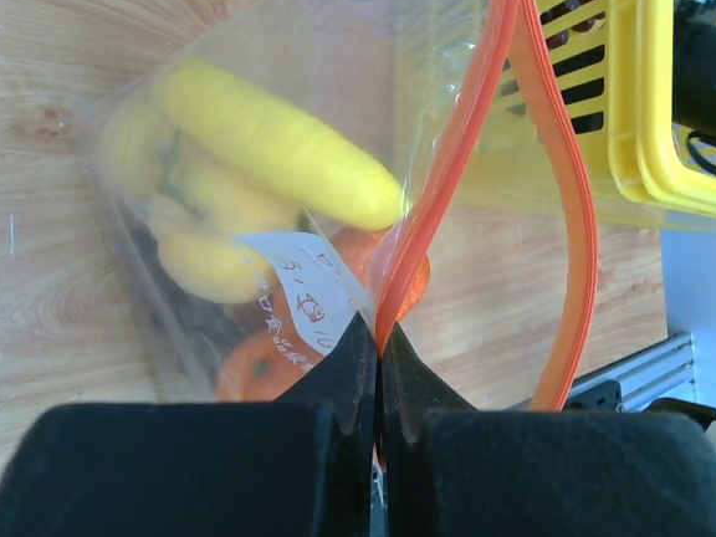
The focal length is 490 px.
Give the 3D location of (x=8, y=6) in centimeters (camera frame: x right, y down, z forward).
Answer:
(-19.4, -14.5, 27.6)

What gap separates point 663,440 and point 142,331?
0.321 meters

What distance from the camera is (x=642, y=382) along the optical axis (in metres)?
0.630

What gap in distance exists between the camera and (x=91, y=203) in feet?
0.973

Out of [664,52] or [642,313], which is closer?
[664,52]

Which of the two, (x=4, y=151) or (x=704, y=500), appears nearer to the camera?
(x=704, y=500)

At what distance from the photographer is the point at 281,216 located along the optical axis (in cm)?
21.2

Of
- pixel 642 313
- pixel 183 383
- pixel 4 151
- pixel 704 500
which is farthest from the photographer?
pixel 642 313

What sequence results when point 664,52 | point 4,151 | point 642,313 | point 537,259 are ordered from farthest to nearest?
point 642,313 → point 537,259 → point 4,151 → point 664,52

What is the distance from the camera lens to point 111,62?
0.990ft

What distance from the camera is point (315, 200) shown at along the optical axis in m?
0.202

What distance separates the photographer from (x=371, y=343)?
0.118 m

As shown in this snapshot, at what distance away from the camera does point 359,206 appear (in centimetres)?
20.0

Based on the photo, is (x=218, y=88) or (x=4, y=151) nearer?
(x=218, y=88)

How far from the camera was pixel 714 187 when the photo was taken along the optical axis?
21.2cm

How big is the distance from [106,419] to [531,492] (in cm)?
2.9

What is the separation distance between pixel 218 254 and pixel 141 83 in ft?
0.460

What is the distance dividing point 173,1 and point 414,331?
0.304 m

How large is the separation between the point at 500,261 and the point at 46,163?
0.381 meters

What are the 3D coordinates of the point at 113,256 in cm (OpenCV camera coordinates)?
(-15.0, -0.7, 30.3)

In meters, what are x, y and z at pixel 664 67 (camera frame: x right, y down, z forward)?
(0.123, -0.081, 0.188)

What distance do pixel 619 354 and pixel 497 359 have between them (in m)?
0.230

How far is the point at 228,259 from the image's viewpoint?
226 mm
